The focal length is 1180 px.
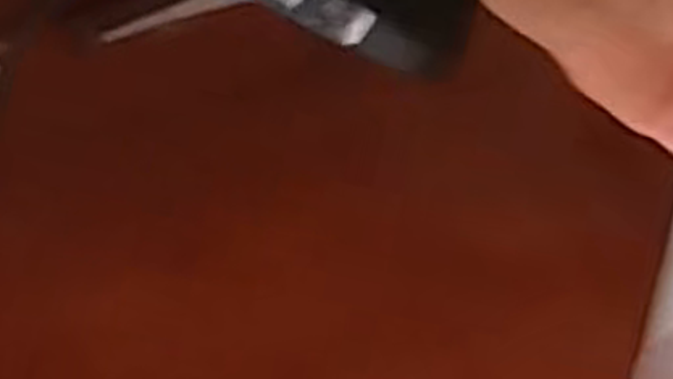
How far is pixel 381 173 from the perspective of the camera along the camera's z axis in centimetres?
58.7

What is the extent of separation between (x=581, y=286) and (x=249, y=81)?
0.640ft

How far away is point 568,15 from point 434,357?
0.742 ft

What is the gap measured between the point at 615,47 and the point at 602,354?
205 millimetres

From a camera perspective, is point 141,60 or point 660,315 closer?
point 660,315

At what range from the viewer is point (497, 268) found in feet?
1.881

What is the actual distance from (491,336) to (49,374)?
0.684 ft

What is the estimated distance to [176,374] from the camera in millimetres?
568

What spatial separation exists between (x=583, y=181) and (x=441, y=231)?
7.4 cm

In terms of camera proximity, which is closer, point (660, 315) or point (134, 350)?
point (660, 315)

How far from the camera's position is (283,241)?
587mm

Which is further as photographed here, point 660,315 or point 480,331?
point 480,331

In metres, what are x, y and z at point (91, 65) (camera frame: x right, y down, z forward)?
(-0.130, -0.066, 0.650)

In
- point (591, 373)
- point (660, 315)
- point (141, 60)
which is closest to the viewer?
point (660, 315)

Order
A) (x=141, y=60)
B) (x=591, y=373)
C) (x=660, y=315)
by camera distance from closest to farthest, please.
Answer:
(x=660, y=315) < (x=591, y=373) < (x=141, y=60)

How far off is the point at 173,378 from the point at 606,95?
0.259 m

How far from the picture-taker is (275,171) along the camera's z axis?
0.594 m

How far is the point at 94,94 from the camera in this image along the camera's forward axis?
638 mm

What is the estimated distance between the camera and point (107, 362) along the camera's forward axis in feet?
1.873

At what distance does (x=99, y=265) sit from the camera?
588 millimetres

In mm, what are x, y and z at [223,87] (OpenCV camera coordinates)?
(-57, -51, 608)

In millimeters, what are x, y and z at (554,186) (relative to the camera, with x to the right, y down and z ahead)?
(107, -2, 572)

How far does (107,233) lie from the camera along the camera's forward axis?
0.594 metres
